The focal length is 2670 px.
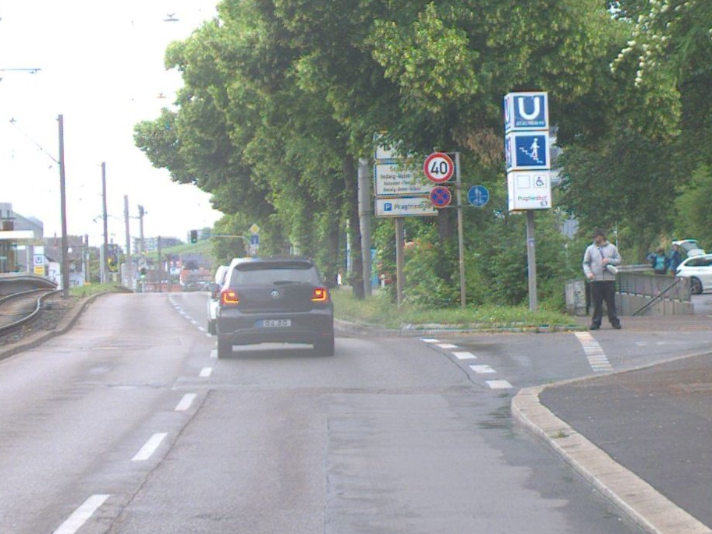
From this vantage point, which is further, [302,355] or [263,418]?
[302,355]

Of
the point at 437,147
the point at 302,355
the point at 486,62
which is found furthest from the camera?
the point at 437,147

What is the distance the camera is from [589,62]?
173 ft

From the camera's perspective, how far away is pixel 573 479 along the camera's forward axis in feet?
61.0

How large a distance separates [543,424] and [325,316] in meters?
12.7

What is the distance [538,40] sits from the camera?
5738 cm

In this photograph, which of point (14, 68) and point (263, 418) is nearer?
point (263, 418)

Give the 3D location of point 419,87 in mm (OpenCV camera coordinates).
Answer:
(1314, -3703, 55675)

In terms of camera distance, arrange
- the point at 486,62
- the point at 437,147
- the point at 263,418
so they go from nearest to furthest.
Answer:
1. the point at 263,418
2. the point at 486,62
3. the point at 437,147

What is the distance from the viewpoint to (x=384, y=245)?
76.6m

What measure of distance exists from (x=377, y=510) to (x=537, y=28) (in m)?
36.8

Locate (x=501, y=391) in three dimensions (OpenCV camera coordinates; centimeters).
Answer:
(160, 137, 2941)

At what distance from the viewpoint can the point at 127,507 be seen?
1662 centimetres

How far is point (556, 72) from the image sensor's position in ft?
174

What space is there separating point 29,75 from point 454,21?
14388 millimetres

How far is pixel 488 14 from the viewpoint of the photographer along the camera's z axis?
53088 millimetres

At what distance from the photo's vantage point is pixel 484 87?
2036 inches

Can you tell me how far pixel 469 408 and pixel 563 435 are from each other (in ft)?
15.1

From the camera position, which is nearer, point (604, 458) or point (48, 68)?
point (604, 458)

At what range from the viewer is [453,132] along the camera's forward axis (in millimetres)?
55760

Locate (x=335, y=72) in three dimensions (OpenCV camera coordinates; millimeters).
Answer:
(-485, -4585, 63459)

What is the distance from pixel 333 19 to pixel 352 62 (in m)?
2.22

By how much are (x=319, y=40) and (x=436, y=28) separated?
8.64ft
